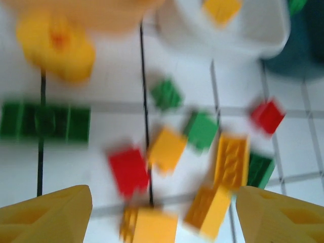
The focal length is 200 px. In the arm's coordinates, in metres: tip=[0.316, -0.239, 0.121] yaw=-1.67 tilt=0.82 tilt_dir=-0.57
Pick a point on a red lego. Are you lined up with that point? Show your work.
Red lego: pixel (129, 171)
Spot straight below the gripper: (115, 184)
Gap right in the picture ~ 0.012 m
Gap up in the picture ~ 0.011 m
Picture right, in the arm's axes = (cos(yaw), sin(yaw)) = (cos(-1.67), sin(-1.67)) = (-0.099, -0.995)
Picture up, in the arm's axes = (-sin(yaw), cos(yaw)) = (0.995, -0.099)
Move = gap right * picture right + gap up * picture up = 0.012 * (-0.099, -0.995) + 0.011 * (0.995, -0.099) = (0.010, -0.013) m
Goal = tip + move = (0.316, -0.239) + (0.010, -0.013) = (0.326, -0.252) m
Length of the move = sqrt(0.010**2 + (-0.013)**2) = 0.016 m
Lined up (within 0.02 m)? 0.016 < 0.02, so yes
